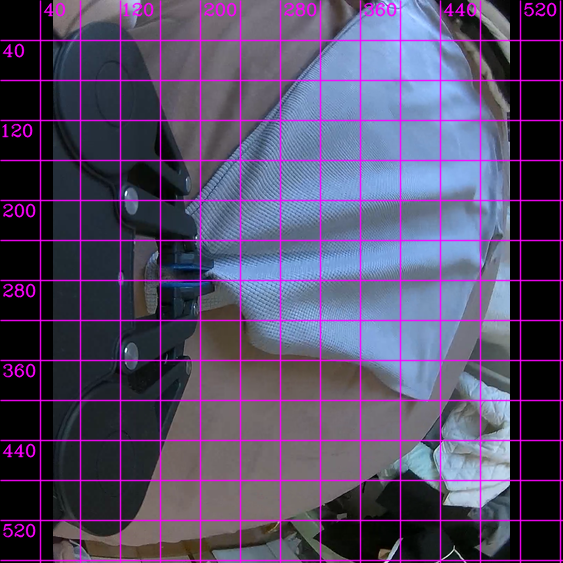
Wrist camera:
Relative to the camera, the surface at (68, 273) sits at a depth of 1.5 inches.
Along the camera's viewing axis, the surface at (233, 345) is 6.8 inches out.
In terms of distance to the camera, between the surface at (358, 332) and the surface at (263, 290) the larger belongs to the surface at (358, 332).
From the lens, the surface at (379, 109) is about 6.0 inches away.
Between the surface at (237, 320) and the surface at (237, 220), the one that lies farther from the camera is the surface at (237, 320).
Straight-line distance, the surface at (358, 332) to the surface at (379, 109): 6.8 inches.
